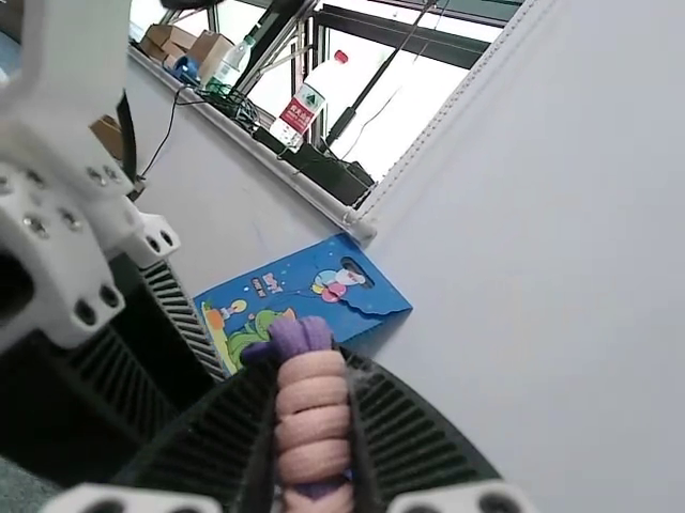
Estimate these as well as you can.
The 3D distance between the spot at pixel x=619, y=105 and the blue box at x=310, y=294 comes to 45.9 centimetres.
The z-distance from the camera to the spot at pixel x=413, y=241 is 68.1 centimetres.
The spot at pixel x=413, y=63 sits 107.5 centimetres from the camera.
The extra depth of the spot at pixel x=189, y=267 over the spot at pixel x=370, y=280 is 26.6 centimetres.
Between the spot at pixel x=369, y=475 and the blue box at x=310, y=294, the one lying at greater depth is the blue box at x=310, y=294.
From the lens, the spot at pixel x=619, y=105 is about 60.0 centimetres away.
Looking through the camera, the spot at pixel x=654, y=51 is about 60.5 centimetres away.
